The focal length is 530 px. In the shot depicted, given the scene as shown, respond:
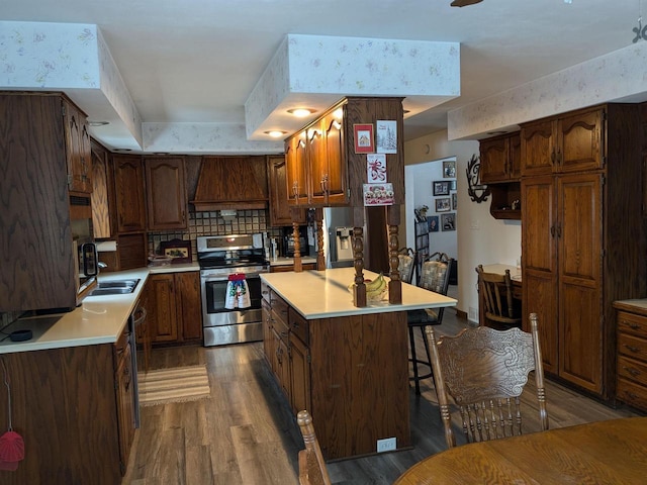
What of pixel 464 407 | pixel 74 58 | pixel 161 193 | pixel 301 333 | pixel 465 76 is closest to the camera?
pixel 464 407

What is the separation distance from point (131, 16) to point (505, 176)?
3737mm

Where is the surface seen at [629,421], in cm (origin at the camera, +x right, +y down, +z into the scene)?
(103, 60, 177)

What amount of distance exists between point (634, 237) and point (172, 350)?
4535 mm

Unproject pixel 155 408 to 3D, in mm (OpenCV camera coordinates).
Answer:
(-1312, 1296, 4094)

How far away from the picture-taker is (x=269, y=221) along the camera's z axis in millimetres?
6480

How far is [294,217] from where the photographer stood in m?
4.98

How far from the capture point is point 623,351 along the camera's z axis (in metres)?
3.71

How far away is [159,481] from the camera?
300 centimetres

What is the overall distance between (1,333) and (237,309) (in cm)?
302

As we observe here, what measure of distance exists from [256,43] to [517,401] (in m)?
2.29

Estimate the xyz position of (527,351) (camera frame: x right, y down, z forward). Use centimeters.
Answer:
(77, 41, 198)

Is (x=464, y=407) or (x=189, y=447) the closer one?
(x=464, y=407)

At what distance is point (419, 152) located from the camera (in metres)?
7.30

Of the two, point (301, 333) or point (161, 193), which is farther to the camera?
point (161, 193)

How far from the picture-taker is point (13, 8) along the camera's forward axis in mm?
2402

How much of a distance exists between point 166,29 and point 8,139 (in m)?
1.01

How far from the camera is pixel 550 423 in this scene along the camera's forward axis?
353 centimetres

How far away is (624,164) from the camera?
3.75m

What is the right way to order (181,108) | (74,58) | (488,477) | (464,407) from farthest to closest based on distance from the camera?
(181,108) > (74,58) > (464,407) > (488,477)

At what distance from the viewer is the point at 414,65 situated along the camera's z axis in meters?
3.11

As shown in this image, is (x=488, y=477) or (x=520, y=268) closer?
(x=488, y=477)

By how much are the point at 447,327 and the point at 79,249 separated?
4.35 metres
